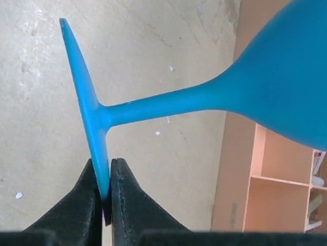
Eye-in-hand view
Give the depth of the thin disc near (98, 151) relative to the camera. It's 11.3 cm away.
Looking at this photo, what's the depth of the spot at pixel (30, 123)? The depth is 27.6 cm.
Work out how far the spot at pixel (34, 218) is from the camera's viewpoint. The camera is 28.1 cm from the spot at pixel (34, 218).
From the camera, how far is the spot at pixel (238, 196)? Roughly 46.3 cm from the viewpoint.
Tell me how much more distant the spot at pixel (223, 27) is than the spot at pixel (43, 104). It's 19.9 cm deeper.
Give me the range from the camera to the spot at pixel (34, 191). The spot at pixel (34, 191) sits about 28.1 cm away.
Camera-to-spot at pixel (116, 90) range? It's roughly 34.5 cm from the lens.
